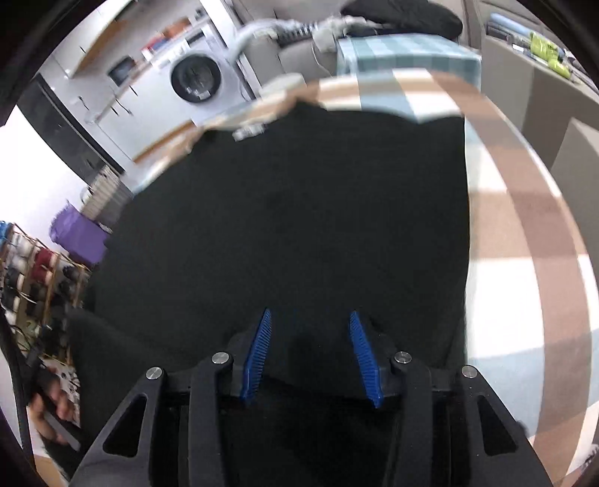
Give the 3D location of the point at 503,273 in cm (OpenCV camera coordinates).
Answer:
(14.2, 1.0, 12.5)

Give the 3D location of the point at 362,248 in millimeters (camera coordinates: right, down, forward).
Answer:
(40, -9, 171)

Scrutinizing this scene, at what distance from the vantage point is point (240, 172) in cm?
27.3

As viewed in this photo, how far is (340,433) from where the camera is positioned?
0.110m

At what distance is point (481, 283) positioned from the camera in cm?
12.9

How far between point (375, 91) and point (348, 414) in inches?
15.38

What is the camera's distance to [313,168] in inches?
9.07

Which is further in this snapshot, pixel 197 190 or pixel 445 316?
pixel 197 190

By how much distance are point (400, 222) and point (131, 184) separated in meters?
2.943

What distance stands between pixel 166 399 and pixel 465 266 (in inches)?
7.40

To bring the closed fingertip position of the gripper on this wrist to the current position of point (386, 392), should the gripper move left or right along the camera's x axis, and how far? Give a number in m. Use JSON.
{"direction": "right", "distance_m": 0.025}

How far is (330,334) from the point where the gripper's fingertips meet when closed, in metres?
0.026

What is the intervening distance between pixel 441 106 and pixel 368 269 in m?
0.257

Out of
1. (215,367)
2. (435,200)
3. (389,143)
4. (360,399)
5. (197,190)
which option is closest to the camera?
(215,367)

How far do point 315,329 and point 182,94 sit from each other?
2.373 metres

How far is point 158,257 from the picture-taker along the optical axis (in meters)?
0.256

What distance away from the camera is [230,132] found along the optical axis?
350mm

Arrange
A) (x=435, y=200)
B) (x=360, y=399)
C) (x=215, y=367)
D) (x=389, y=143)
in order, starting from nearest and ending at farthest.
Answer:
(x=215, y=367) < (x=360, y=399) < (x=435, y=200) < (x=389, y=143)

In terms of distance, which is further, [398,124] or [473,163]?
[398,124]

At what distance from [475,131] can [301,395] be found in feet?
1.033

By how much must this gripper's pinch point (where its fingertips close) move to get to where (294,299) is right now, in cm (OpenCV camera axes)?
(-1.4, -0.6, 4.1)

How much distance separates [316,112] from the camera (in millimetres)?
283

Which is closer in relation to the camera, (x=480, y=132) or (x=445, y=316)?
(x=445, y=316)

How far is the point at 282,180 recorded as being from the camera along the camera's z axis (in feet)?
0.778

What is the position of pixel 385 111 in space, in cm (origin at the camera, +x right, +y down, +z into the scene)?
(9.7, -19.2, 24.2)

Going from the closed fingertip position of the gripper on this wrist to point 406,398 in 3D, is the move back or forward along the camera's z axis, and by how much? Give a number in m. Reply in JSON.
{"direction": "back", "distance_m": 0.072}

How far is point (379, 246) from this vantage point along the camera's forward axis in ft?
0.552
